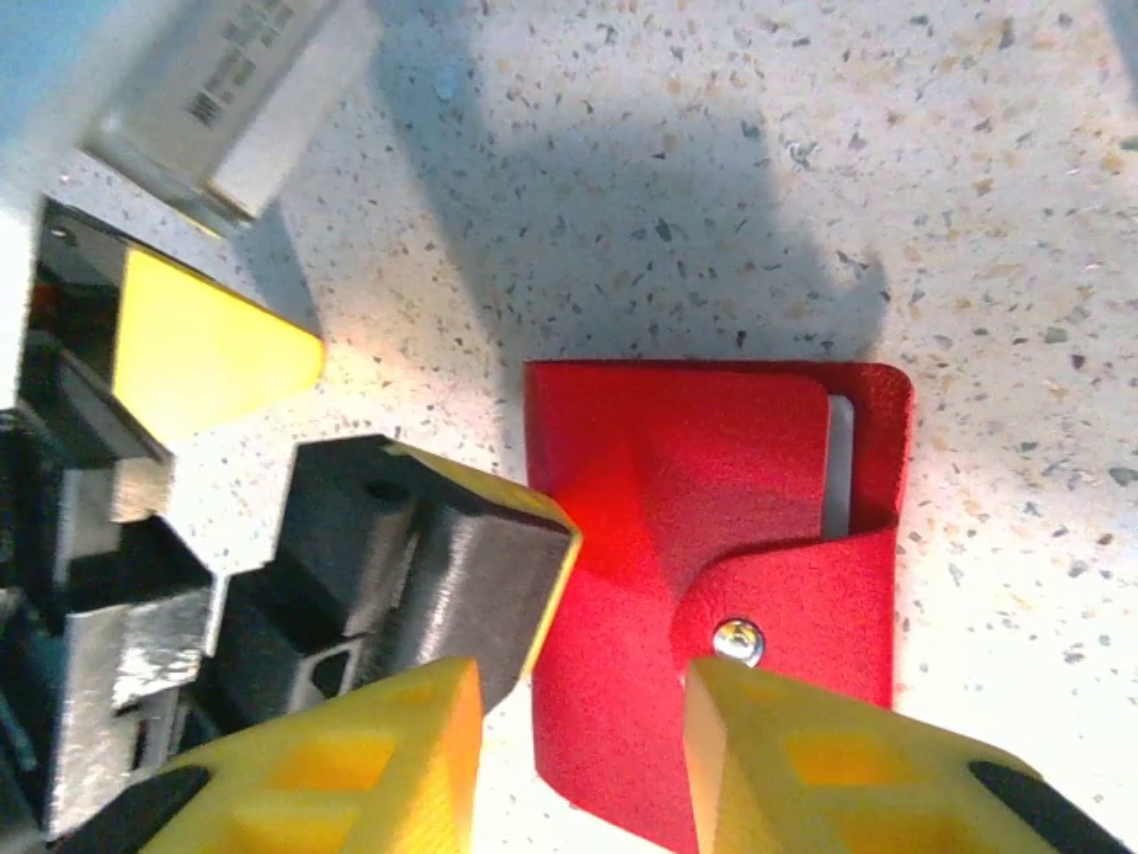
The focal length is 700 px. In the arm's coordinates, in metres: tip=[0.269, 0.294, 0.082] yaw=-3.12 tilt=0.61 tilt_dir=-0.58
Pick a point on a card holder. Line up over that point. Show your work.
Card holder: pixel (712, 516)
Going straight down, the gripper lands at: (717, 574)
Gap right in the image ≈ -0.002 m
Gap up in the image ≈ 0.012 m
Image right, in the arm's axes = (cos(yaw), sin(yaw)) = (cos(-3.12), sin(-3.12)) = (-1.000, -0.022)
Image up, in the arm's axes = (-sin(yaw), cos(yaw)) = (0.022, -1.000)
Move = gap right × image right + gap up × image up = -0.002 × (-1.000, -0.022) + 0.012 × (0.022, -1.000) = (0.002, -0.012) m
New position = tip + move = (0.269, 0.294) + (0.002, -0.012) = (0.271, 0.282) m
Length of the move = √(0.002² + (-0.012)²) = 0.012 m
Lined up to begin with (within 0.02 m)? 0.012 < 0.02, so yes
